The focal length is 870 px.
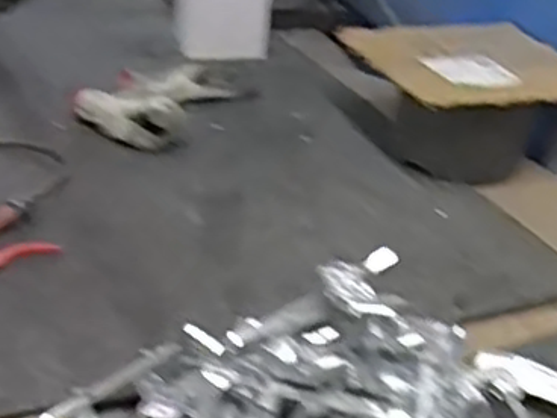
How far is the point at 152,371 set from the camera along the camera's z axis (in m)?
0.697

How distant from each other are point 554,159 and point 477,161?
133 millimetres

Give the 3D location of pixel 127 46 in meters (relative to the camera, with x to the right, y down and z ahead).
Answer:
(-0.248, -0.265, 1.440)

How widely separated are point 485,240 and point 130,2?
2.921ft

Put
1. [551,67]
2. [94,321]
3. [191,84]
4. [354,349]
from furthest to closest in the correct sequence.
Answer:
[191,84], [551,67], [94,321], [354,349]

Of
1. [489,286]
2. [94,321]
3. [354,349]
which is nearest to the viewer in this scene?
[354,349]

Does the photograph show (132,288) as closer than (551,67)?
Yes

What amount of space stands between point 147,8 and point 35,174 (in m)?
0.682

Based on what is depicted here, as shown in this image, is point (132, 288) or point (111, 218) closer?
point (132, 288)

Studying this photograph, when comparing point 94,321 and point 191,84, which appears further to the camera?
point 191,84

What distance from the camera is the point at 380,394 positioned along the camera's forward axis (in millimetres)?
529

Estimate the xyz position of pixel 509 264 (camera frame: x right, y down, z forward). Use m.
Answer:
(0.257, 0.063, 0.996)

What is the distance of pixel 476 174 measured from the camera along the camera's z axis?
3.860ft

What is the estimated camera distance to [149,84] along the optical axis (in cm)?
124.4

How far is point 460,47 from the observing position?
3.758 feet

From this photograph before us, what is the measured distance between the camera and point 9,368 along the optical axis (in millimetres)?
739

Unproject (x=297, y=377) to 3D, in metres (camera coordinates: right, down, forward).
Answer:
(0.011, 0.104, 0.530)

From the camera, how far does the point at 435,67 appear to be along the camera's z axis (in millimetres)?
1152

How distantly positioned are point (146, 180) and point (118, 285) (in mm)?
216

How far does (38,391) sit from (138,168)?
416mm

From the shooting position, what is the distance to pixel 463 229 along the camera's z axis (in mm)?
1056

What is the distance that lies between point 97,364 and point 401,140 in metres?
0.574

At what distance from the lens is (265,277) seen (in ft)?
3.130
